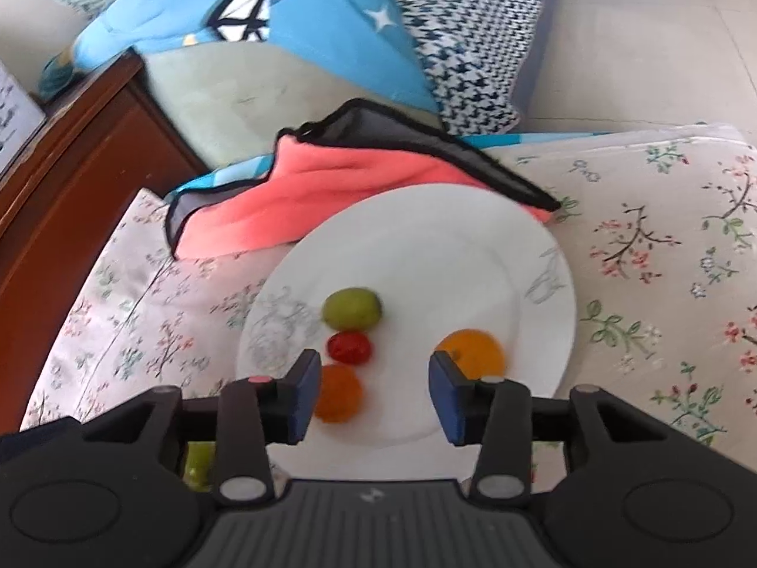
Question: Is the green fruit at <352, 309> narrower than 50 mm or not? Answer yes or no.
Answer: Yes.

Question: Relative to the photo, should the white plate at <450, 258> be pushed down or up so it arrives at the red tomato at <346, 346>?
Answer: Down.

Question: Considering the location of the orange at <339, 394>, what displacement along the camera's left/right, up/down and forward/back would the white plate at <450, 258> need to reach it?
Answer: 65 mm left, 69 mm down and 51 mm back.

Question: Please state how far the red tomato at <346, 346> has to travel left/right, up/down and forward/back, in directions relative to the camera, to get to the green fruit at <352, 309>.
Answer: 3 mm right, 20 mm up and 7 mm forward.

